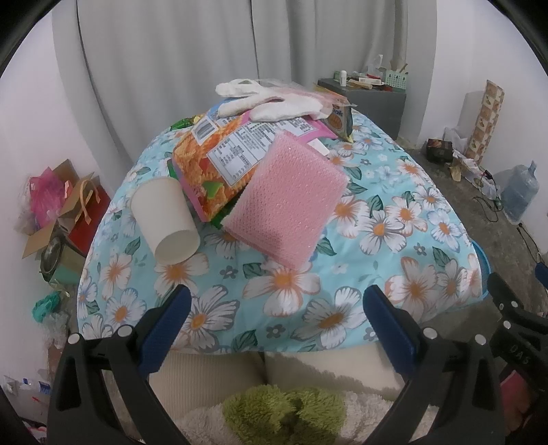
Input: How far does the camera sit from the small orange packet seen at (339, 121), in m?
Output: It's about 0.335 m away.
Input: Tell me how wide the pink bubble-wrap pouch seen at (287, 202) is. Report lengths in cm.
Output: Something like 8.1 cm.
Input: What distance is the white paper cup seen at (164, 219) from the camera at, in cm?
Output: That's 19.1 cm.
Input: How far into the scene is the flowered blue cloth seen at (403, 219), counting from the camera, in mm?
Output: 231 mm or so.
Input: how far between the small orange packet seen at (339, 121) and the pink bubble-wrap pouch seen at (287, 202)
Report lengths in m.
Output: 0.252 m or so.
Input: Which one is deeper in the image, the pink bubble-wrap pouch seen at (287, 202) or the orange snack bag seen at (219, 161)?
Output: The orange snack bag, I'd say.
